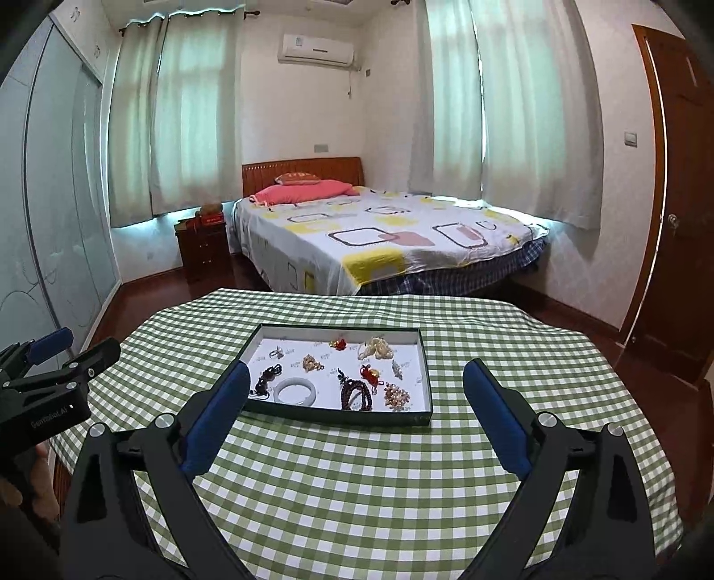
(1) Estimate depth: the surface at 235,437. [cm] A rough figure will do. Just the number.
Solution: 33
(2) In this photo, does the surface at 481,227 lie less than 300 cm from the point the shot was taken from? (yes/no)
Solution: Yes
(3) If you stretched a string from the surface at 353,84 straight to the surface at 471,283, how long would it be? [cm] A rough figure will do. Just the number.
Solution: 281
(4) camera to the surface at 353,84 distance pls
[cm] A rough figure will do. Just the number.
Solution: 259
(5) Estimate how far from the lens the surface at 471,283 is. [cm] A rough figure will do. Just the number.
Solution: 115
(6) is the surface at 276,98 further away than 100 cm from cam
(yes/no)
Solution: Yes
